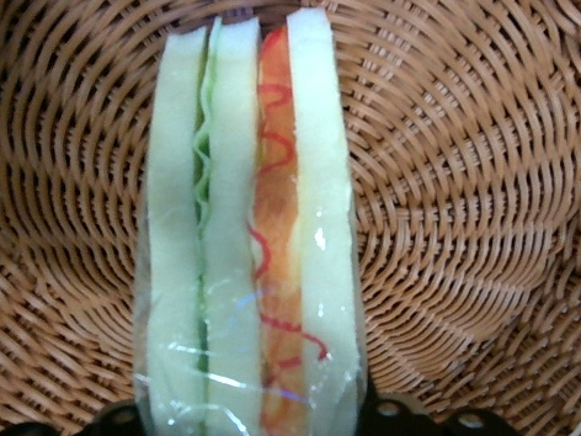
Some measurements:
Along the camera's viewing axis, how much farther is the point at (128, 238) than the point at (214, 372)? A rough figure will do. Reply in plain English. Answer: The depth offset of the point at (128, 238) relative to the point at (214, 372) is 3in.
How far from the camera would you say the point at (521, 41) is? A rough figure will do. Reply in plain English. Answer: The distance from the camera to the point at (521, 41) comes out to 6in.
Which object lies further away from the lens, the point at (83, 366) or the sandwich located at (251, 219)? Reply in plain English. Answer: When the point at (83, 366) and the sandwich located at (251, 219) are compared by camera distance, the farther is the point at (83, 366).
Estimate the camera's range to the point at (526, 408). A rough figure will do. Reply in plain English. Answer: The camera sees the point at (526, 408) at a depth of 8in.
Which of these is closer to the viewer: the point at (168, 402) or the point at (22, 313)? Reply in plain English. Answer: The nearer to the camera, of the point at (168, 402) and the point at (22, 313), is the point at (168, 402).
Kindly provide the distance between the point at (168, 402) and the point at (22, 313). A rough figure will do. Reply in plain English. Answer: Taking depth into account, the point at (168, 402) and the point at (22, 313) are 5in apart.
